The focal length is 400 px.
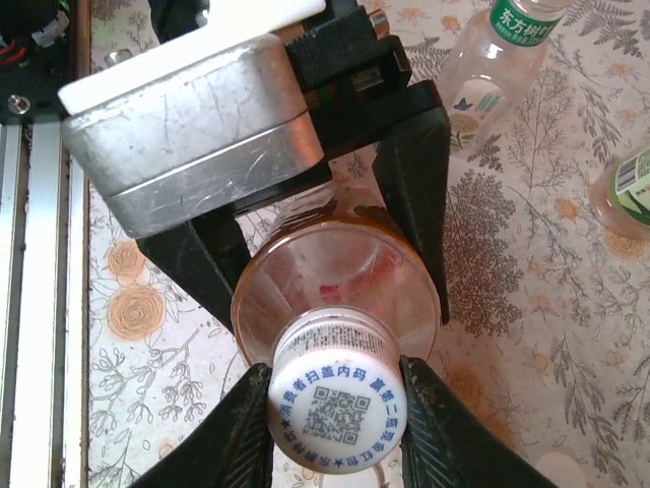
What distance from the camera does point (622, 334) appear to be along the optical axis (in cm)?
31.4

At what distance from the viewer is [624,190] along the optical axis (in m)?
0.306

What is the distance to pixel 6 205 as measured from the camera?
29.2 cm

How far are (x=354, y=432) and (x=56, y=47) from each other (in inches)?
15.49

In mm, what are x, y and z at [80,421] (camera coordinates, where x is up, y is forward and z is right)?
(-112, 254, -159)

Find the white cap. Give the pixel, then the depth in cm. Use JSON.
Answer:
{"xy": [337, 407], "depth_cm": 8.0}

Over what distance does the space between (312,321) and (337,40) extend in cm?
8.1

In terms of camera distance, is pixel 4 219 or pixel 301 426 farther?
pixel 4 219

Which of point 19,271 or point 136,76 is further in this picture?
point 19,271

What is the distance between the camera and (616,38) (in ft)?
1.379

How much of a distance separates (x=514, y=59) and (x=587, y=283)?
0.192 meters

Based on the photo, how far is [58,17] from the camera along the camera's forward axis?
321 mm

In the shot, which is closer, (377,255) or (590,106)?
(377,255)

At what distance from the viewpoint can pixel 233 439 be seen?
6.5 cm

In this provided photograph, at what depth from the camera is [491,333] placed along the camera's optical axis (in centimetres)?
30.3

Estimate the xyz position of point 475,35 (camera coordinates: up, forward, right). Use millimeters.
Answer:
(141, 260, 99)

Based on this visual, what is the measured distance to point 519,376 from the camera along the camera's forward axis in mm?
295

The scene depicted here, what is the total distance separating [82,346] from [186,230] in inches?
7.82
